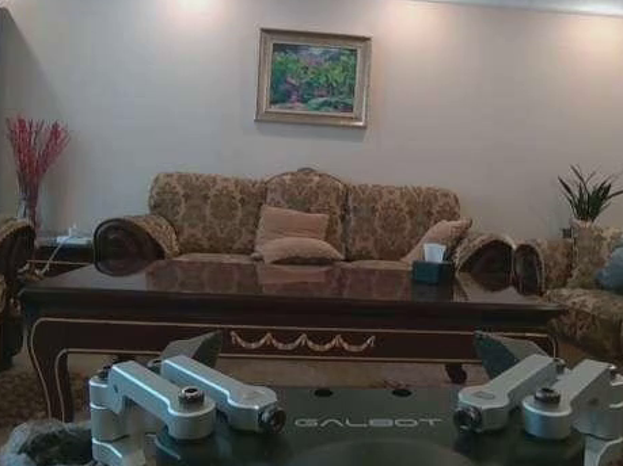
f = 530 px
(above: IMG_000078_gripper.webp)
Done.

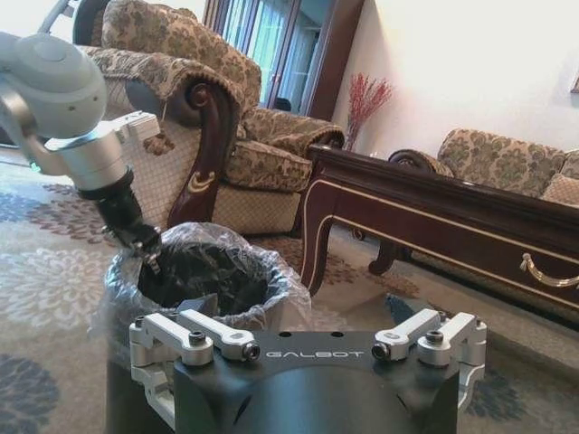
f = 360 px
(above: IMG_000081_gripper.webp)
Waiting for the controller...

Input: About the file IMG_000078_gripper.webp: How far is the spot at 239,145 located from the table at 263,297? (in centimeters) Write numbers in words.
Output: Two hundred twenty-nine centimetres
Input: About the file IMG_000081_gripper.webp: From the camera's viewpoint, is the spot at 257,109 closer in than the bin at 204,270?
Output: No
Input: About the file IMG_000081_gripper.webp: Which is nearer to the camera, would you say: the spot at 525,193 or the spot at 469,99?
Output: The spot at 525,193
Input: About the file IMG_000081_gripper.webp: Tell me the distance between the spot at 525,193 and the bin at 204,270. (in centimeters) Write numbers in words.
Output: Two hundred forty-two centimetres
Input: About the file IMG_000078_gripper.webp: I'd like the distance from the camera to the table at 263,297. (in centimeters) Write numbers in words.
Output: One hundred sixty-four centimetres
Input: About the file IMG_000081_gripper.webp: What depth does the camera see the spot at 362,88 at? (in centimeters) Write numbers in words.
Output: Three hundred eight centimetres
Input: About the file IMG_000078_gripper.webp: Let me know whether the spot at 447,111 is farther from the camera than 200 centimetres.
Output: Yes
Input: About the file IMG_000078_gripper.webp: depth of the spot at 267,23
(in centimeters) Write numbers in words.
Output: Three hundred seventy-two centimetres
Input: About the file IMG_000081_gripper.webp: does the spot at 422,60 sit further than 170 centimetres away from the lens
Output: Yes
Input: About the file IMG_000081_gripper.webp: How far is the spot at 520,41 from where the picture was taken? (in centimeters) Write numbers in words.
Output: Two hundred fifty-nine centimetres
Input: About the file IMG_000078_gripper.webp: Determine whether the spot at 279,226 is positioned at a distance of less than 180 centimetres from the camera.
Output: No
